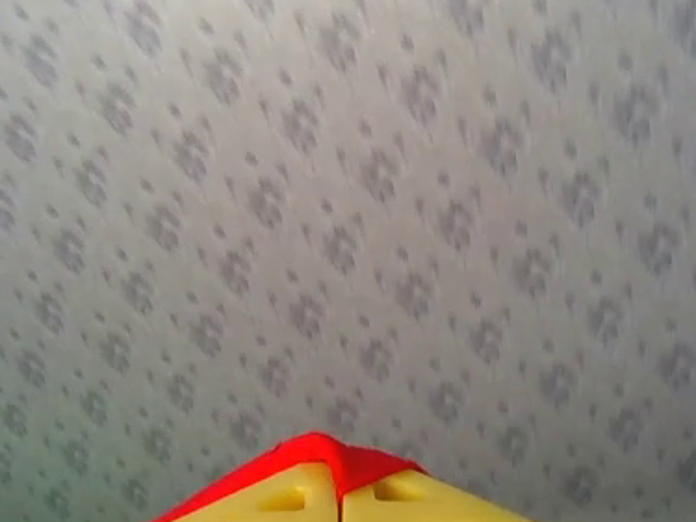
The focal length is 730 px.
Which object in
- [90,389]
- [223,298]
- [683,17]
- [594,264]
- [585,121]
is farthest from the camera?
[90,389]

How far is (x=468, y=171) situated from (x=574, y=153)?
0.095m

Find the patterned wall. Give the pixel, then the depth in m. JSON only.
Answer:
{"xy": [346, 108], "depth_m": 0.665}

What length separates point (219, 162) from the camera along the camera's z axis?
706 mm

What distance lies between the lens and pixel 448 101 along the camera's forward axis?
2.124ft

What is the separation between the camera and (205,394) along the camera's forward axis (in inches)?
32.55

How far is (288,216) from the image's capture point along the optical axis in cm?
71.9

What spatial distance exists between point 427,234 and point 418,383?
0.170 meters

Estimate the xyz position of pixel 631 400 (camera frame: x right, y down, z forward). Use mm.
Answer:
(287, 140, 747)

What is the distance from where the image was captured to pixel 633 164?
64.7 cm

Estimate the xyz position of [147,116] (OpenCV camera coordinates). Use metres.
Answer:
(-0.196, -0.142, 0.697)

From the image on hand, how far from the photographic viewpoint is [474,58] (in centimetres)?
62.8

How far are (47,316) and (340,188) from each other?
37.8 cm

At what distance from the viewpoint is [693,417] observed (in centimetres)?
74.4

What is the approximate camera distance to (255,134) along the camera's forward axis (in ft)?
2.259

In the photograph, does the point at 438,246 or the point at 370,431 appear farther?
the point at 370,431

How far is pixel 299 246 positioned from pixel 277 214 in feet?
0.129

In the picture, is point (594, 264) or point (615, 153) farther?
point (594, 264)
